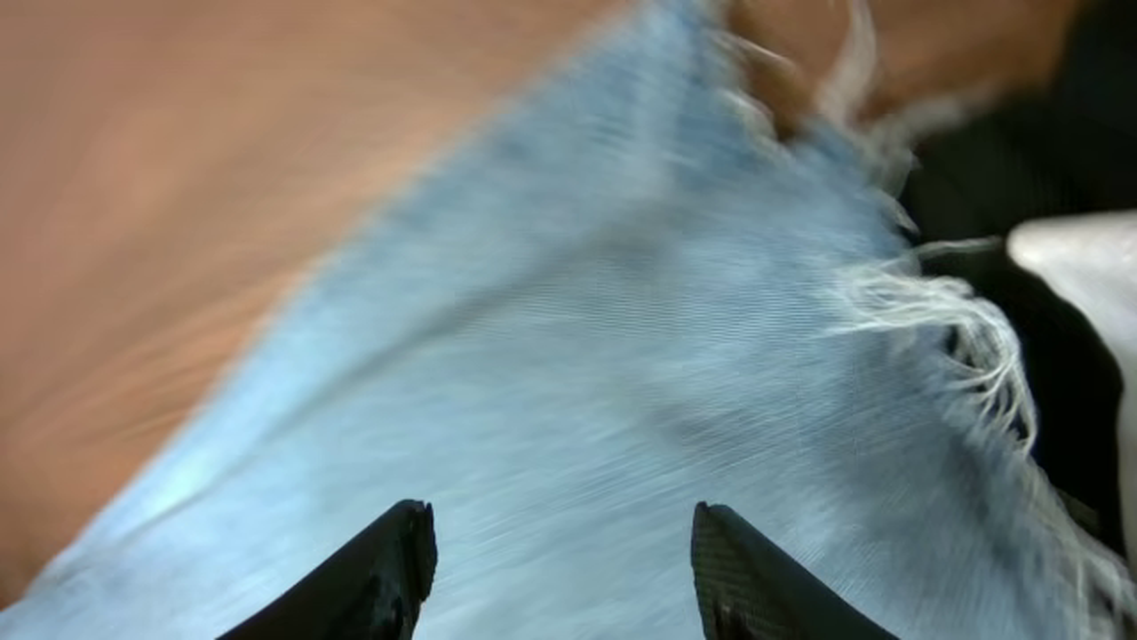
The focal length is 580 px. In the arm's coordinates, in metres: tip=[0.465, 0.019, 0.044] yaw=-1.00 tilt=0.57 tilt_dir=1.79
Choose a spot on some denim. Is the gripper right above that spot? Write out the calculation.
Denim: pixel (558, 361)
Spot straight below the gripper: (678, 415)
Gap right in the image ≈ -0.035 m
Gap up in the image ≈ 0.008 m
Image right, in the arm's axes = (cos(yaw), sin(yaw)) = (cos(-1.00), sin(-1.00)) = (0.540, -0.841)
Image up, in the arm's axes = (-sin(yaw), cos(yaw)) = (0.841, 0.540)
Move = gap right * image right + gap up * image up = -0.035 * (0.540, -0.841) + 0.008 * (0.841, 0.540) = (-0.012, 0.034) m
New position = tip + move = (0.465, 0.019) + (-0.012, 0.034) = (0.453, 0.053) m
Length of the move = sqrt((-0.012)^2 + 0.034^2) = 0.036 m
Lined up (within 0.02 m)? 0.036 >= 0.02, so no
